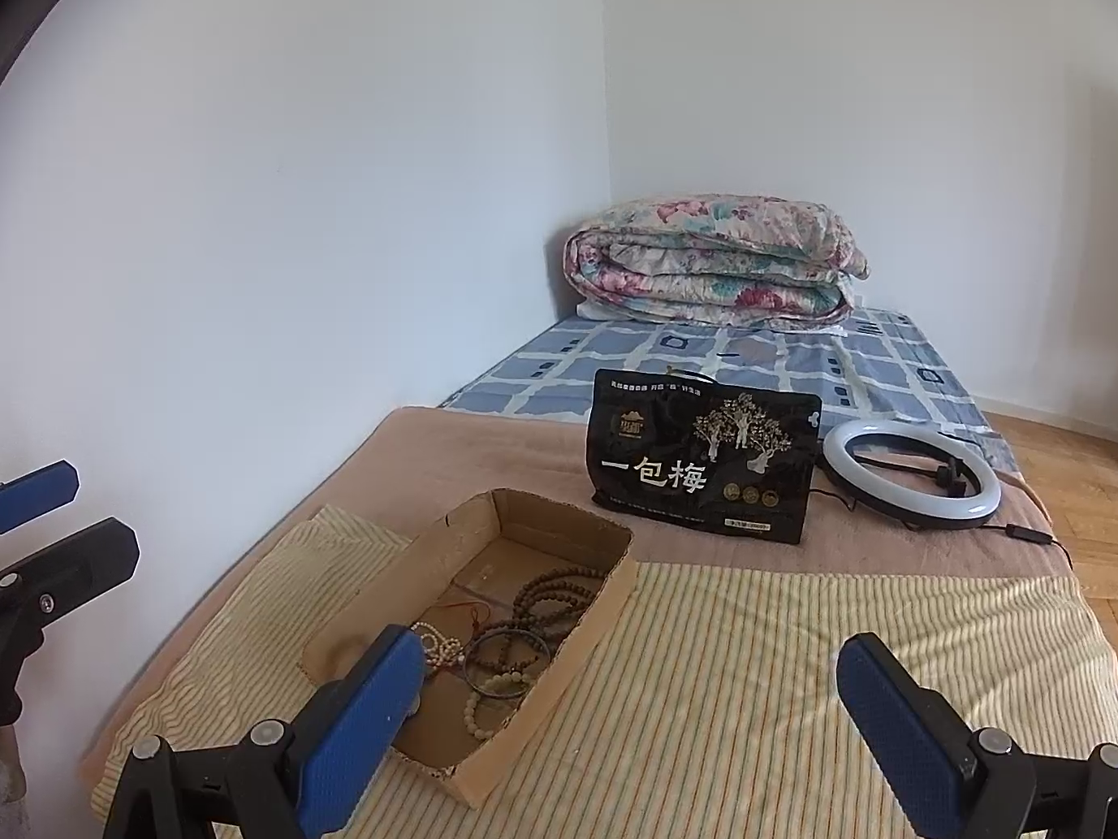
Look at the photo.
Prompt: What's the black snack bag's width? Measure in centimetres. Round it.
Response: about 15 cm

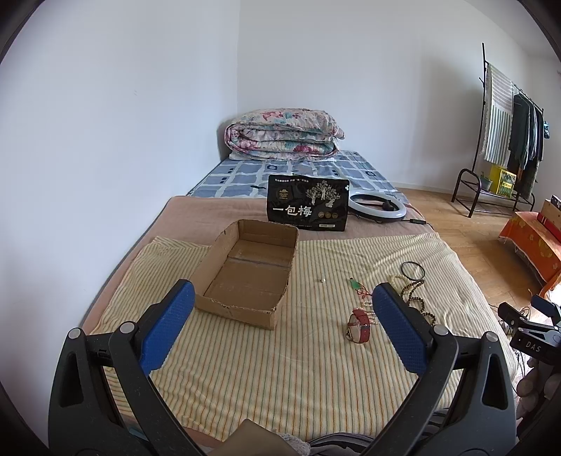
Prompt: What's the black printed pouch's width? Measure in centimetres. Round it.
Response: about 15 cm

